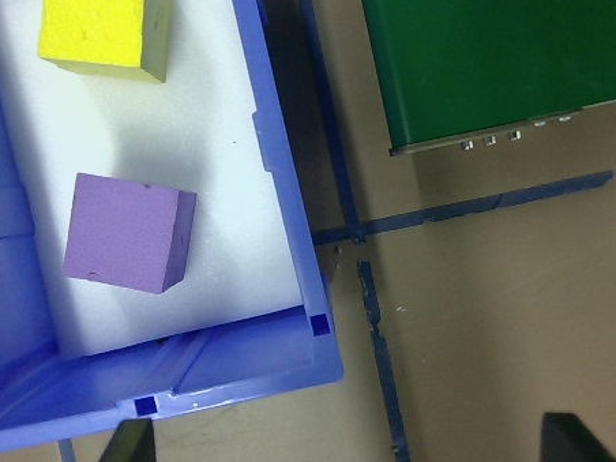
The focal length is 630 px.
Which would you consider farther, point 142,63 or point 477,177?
point 477,177

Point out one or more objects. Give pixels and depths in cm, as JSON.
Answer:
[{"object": "yellow block", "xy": [104, 12], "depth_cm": 34.3}, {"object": "purple block", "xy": [130, 233], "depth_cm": 35.3}]

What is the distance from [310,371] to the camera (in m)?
0.32

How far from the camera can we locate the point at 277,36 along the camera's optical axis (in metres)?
0.43

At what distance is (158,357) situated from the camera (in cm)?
38.4

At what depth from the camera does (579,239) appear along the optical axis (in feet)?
1.44

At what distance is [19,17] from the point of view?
1.320 ft

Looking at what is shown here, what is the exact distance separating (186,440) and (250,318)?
0.362 ft

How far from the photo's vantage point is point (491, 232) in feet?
1.45

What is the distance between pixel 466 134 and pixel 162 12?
19.8 cm

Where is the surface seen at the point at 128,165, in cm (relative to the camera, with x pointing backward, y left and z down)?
(-40.9, 11.7, -4.3)

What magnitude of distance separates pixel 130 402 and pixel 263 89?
17.2 centimetres

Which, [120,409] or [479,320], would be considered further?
[479,320]

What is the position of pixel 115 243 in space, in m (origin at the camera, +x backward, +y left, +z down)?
(-0.353, 0.108, 0.007)

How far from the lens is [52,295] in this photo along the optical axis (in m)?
0.41

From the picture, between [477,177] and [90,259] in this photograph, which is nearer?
[90,259]

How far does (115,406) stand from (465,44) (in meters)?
0.28

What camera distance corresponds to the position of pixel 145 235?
353 mm
